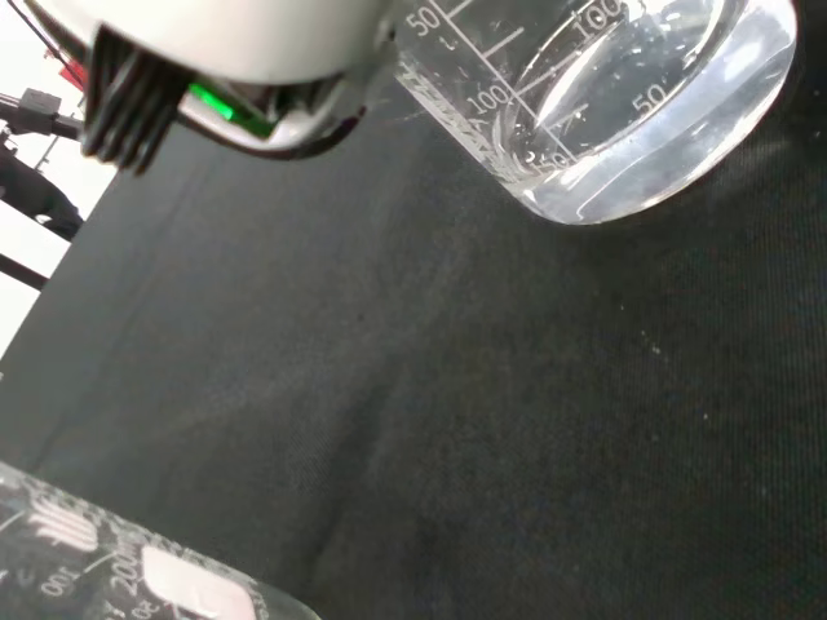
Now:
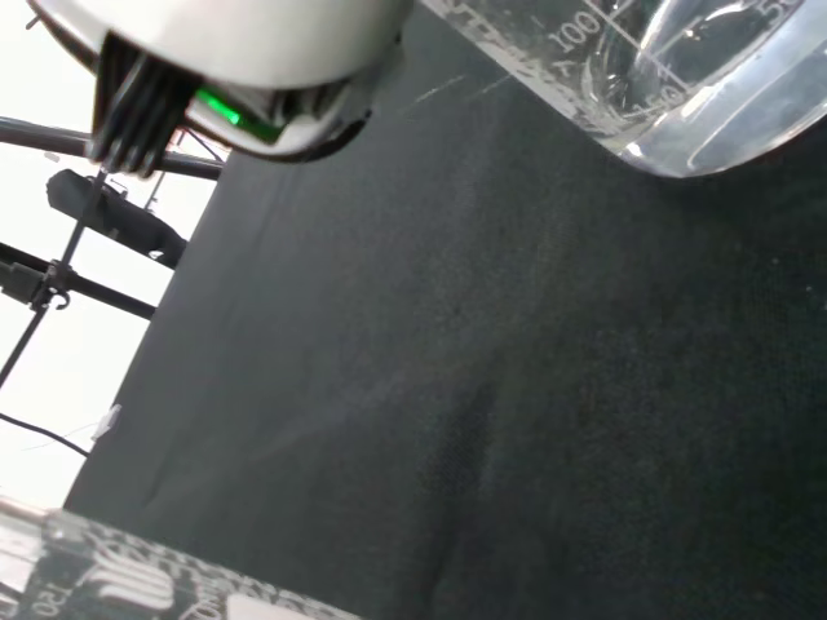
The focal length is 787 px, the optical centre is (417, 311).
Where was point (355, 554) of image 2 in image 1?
[245, 528]
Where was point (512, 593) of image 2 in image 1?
[384, 563]
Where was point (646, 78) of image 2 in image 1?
[541, 143]
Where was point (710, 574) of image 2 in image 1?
[543, 550]
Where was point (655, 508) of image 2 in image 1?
[508, 497]
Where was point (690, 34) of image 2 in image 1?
[578, 115]
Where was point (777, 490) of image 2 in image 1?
[600, 487]
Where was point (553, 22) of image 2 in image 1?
[472, 89]
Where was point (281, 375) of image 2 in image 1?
[183, 359]
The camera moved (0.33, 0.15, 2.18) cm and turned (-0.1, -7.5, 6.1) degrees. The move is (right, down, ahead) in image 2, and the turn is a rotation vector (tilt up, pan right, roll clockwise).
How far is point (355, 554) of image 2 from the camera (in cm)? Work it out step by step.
In image 1: (245, 528)
Lens distortion: small
Without the rotation = (245, 528) rotated by (0.1, 7.5, -6.1) degrees = (374, 534)
Parallax in y = 534 - 554 = -20 px
Pixels from centre = 534 - 311 = 223 px
Depth = (focal length * move down - pixels from centre * move ahead) / parallax = (787 * 0.15 - 223 * 2.18) / (-20) = (118.05 - 486.14) / (-20) = -368.09 / (-20) = 18.4 cm
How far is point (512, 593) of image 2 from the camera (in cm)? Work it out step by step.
In image 1: (384, 563)
Lens distortion: small
Without the rotation = (384, 563) rotated by (0.1, 7.5, -6.1) degrees = (514, 559)
Parallax in y = 559 - 593 = -34 px
Pixels from centre = 559 - 311 = 248 px
Depth = (focal length * move down - pixels from centre * move ahead) / parallax = (787 * 0.15 - 248 * 2.18) / (-34) = (118.05 - 540.64) / (-34) = -422.59 / (-34) = 12.4 cm
